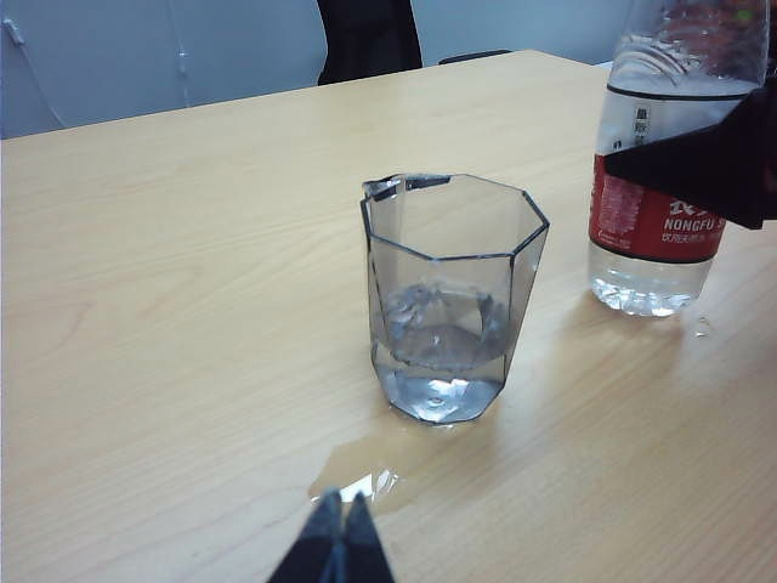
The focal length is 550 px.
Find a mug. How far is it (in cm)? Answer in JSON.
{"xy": [449, 305], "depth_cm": 22.7}
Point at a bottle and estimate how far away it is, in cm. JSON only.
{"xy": [630, 220], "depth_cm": 29.9}
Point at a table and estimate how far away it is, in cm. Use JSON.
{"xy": [183, 269], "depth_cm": 38.7}
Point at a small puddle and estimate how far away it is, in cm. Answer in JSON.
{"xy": [366, 462], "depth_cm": 25.5}
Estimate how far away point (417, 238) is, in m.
0.284
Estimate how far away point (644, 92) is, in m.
0.267
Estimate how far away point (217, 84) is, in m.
1.798
